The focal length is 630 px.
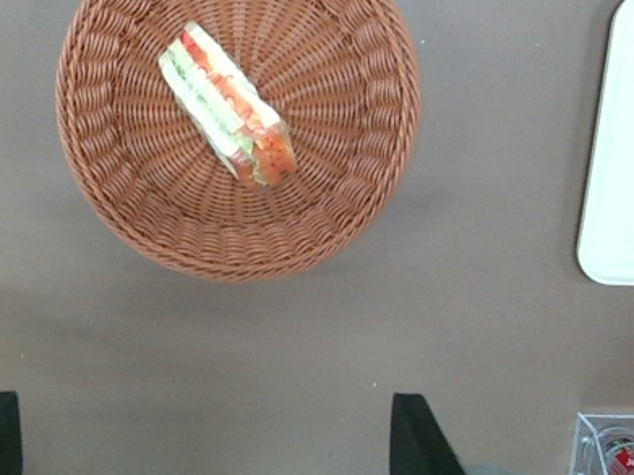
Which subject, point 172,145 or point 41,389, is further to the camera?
point 41,389

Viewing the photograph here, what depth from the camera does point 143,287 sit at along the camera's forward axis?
0.591 metres

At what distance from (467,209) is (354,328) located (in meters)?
0.154

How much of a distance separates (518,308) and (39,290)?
0.458 m

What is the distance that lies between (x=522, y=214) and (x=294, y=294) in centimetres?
22.3

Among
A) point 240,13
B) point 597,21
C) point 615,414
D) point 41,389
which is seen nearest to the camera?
point 240,13

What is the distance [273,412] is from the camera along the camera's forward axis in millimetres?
637

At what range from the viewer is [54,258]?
0.577 m

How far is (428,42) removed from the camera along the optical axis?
546 millimetres

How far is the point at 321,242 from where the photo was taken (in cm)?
53.7

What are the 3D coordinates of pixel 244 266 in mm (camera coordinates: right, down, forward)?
(-63, 24, 534)

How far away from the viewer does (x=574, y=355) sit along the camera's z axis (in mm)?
640

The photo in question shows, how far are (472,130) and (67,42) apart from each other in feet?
1.158

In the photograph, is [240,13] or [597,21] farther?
[597,21]

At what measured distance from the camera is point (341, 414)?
64.2 centimetres

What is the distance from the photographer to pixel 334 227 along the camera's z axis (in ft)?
1.763

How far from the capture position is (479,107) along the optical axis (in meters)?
0.565

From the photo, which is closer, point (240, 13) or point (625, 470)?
point (240, 13)

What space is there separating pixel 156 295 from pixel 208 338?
6.5cm

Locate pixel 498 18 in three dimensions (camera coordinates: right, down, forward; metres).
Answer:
(0.155, -0.188, 0.544)

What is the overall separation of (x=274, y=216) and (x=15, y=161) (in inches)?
9.57

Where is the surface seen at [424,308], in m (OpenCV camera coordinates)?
(0.100, 0.067, 0.616)

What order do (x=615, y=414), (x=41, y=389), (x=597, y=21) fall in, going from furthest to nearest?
(x=615, y=414) > (x=41, y=389) > (x=597, y=21)
